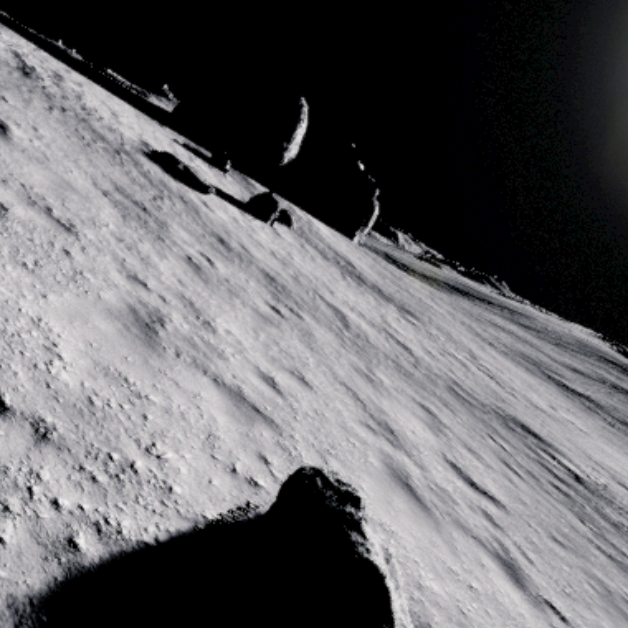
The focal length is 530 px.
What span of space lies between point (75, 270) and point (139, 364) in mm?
1887

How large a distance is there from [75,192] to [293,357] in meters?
4.85

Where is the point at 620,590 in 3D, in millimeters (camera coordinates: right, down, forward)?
(5291, 4781, 8862)

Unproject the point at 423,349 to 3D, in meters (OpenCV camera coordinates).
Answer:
(4.43, 1.46, 21.05)

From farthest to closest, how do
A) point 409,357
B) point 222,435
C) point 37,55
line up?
point 37,55, point 409,357, point 222,435

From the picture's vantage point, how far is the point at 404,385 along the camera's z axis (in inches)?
513

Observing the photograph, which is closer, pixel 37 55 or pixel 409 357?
pixel 409 357

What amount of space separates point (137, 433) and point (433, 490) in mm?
4957

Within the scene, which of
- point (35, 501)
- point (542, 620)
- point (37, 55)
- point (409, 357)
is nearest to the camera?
point (35, 501)

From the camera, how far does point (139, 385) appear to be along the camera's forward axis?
5.28 m

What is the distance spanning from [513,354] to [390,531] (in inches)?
1390

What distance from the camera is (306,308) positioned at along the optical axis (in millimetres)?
13860

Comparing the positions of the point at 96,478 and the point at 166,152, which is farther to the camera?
the point at 166,152

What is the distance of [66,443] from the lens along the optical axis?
3930 mm

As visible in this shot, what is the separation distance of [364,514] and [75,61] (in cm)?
3286

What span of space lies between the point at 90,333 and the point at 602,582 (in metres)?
8.96

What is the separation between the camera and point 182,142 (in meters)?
28.6

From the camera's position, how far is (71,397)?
4450 mm

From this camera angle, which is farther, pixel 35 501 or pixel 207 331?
pixel 207 331

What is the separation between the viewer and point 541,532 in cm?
913

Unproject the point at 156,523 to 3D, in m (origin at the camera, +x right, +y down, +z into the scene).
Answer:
(-1.12, 1.50, 3.77)

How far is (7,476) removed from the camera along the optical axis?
3.35 metres

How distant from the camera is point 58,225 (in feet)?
25.2
